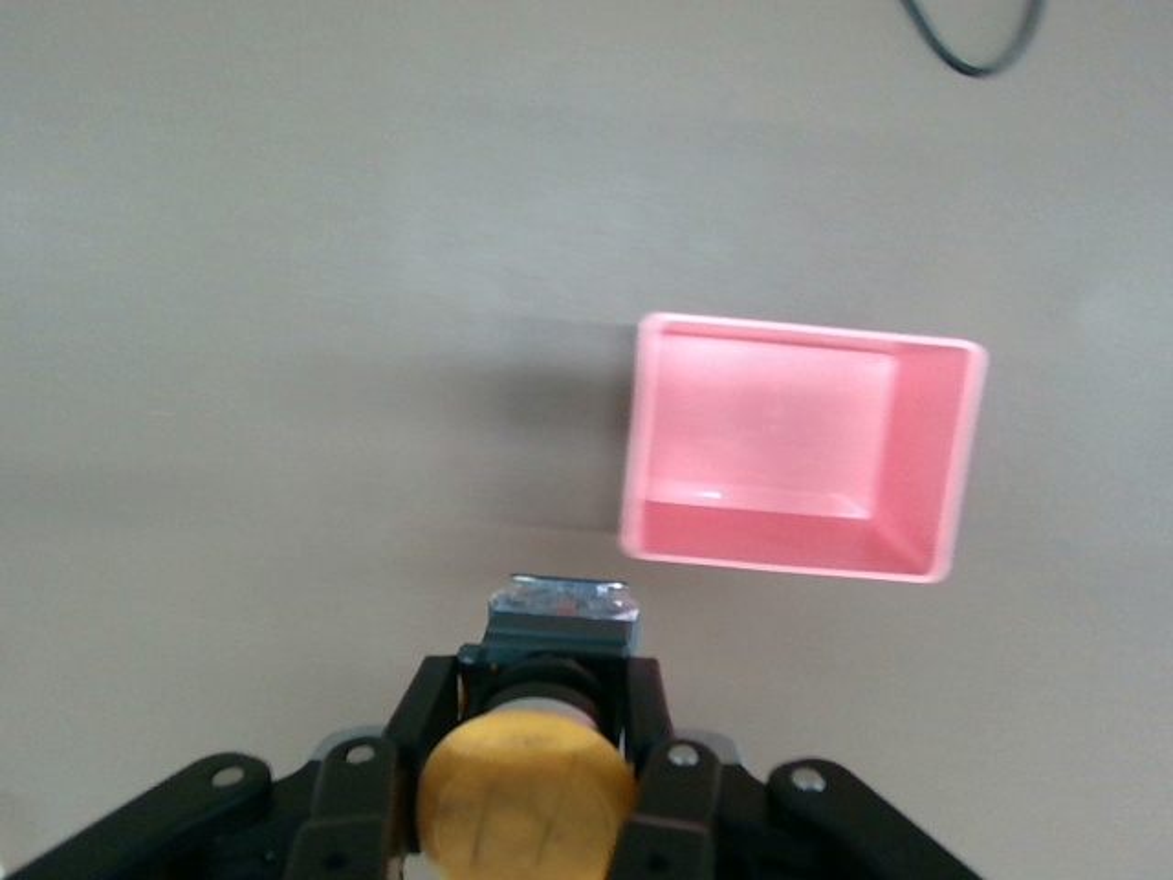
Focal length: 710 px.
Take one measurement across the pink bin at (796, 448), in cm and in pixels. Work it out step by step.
True size ≈ 15.5 cm
Opposite edges: (631, 433), (967, 464)
Size in pixels = √((967 - 631)² + (464 - 433)²) = 337 px
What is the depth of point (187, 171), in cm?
35.9
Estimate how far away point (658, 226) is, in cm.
36.2
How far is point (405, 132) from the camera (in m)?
0.36
